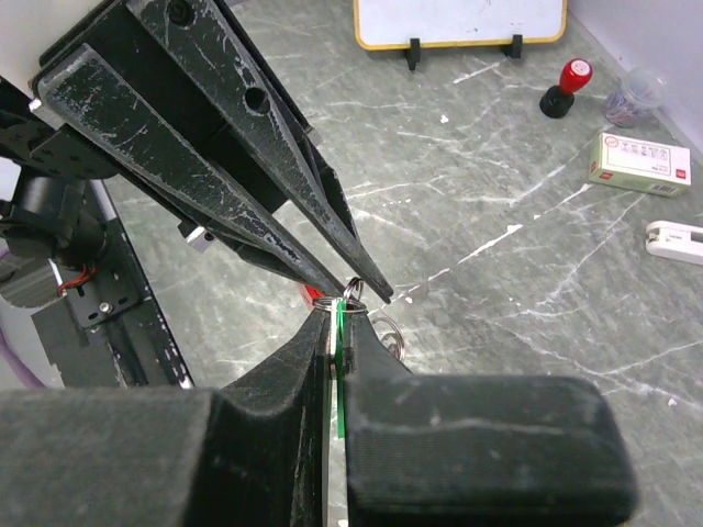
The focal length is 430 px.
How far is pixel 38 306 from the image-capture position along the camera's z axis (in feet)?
1.593

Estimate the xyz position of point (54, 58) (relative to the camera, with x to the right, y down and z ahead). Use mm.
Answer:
(-94, -62, 132)

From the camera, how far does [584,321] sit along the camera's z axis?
0.506 meters

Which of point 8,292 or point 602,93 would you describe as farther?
point 602,93

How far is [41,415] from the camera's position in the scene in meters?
0.036

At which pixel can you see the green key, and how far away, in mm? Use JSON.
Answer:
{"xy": [339, 325], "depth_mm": 130}

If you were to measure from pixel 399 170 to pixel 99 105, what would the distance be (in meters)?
0.457

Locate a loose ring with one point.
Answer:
(393, 335)

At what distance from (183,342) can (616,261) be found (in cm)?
52.6

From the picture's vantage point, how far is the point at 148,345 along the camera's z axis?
47.8cm

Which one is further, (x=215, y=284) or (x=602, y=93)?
(x=602, y=93)

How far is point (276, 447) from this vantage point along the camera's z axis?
5.4 cm

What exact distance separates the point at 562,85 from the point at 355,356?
1.914ft

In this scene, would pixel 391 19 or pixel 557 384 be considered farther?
pixel 391 19

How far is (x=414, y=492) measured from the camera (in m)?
0.033

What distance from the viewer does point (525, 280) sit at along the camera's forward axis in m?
0.520

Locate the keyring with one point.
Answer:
[352,291]

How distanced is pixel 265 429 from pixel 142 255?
1.727 feet

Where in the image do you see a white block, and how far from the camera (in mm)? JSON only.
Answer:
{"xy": [676, 242], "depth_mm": 514}

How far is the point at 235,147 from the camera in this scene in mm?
172

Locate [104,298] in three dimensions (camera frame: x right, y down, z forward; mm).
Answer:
(-288, 43, 484)
